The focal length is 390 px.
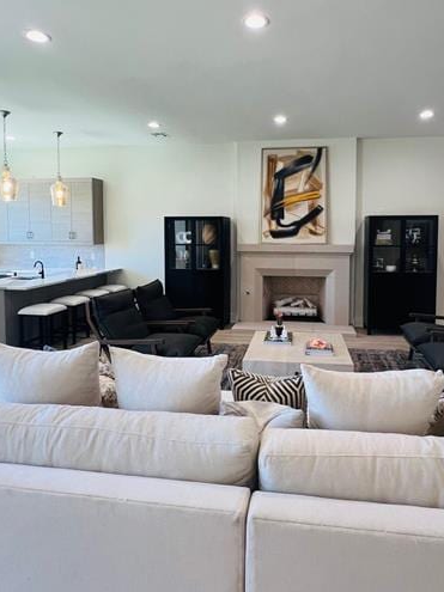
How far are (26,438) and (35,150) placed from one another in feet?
21.0

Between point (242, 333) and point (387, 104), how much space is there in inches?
134

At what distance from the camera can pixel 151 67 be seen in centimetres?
314

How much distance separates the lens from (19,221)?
21.3 feet

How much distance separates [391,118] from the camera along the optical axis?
4286mm

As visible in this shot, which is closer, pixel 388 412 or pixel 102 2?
pixel 388 412

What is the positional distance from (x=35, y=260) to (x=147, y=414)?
20.0 feet

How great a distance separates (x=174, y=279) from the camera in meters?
5.86

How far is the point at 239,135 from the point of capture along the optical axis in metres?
5.25

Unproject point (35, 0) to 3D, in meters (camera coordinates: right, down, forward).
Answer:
(-1.11, -1.77, 2.23)

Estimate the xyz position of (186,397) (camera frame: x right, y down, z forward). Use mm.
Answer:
(-127, 380, 1575)

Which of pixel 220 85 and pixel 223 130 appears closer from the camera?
pixel 220 85

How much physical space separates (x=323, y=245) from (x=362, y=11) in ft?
11.5

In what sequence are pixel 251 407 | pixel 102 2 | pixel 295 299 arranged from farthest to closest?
1. pixel 295 299
2. pixel 102 2
3. pixel 251 407

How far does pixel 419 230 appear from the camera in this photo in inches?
200

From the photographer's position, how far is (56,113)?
4498 mm

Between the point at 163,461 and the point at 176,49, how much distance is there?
2803 mm

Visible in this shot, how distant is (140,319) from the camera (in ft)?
13.1

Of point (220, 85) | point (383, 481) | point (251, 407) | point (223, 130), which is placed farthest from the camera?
point (223, 130)

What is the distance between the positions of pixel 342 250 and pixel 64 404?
4.51 m

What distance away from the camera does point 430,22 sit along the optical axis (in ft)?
7.23

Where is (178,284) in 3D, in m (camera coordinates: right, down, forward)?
(-0.61, -0.21, 5.85)
